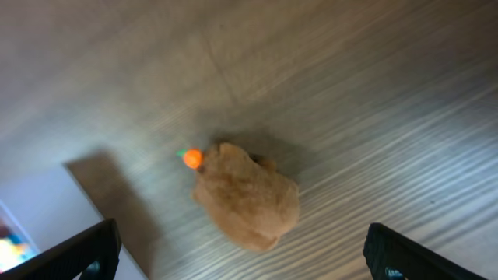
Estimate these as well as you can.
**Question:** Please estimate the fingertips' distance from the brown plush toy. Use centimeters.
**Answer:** My estimate: 12.2 cm.

